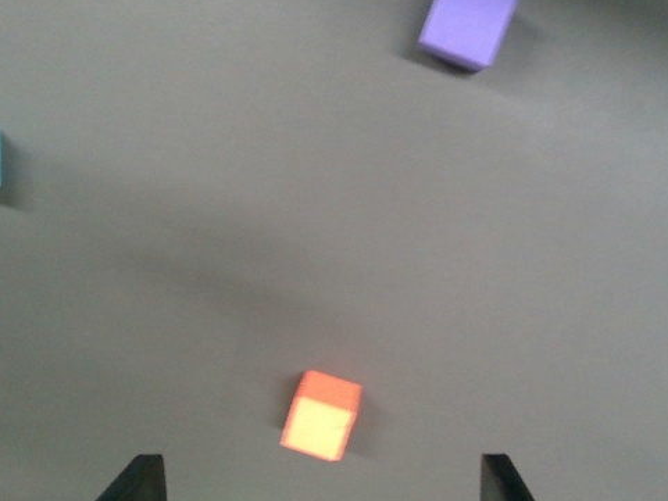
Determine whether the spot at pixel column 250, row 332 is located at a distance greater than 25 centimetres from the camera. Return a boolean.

true

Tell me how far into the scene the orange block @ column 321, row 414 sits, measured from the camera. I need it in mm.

The orange block @ column 321, row 414 sits about 550 millimetres away.

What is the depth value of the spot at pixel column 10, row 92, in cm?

About 57.6 centimetres from the camera.

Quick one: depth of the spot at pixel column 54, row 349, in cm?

63.8 centimetres from the camera.

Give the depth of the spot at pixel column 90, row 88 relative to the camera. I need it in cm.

It's 56.3 centimetres away.

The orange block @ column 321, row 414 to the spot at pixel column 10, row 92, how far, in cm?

That's roughly 46.7 centimetres.

